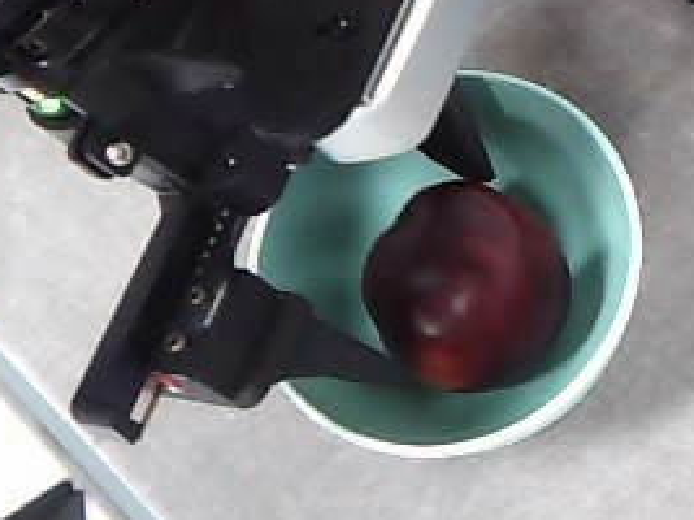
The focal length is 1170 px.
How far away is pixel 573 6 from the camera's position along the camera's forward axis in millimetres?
417

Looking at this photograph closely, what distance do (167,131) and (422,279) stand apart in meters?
0.099

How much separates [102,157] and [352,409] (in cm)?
11.8

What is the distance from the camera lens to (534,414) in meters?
0.297

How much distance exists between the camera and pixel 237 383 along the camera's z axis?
0.281m

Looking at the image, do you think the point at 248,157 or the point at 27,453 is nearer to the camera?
the point at 248,157

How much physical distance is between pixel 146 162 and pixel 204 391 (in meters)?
0.058

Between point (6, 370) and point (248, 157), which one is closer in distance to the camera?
point (248, 157)

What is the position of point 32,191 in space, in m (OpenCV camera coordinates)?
(-0.125, -0.028, 0.472)

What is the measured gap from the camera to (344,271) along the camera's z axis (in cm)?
38.3

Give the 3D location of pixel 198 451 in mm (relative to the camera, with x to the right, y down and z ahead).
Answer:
(-51, 66, 408)

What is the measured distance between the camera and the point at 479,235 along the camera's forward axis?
32.9 cm

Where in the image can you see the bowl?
(606, 295)

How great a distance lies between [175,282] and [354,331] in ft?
0.366

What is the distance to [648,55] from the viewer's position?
0.401m

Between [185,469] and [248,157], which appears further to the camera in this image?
[185,469]

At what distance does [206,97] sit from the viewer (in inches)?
9.65

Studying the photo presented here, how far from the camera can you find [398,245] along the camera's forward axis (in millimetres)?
336

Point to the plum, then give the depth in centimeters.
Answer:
[463, 284], 32.4 centimeters
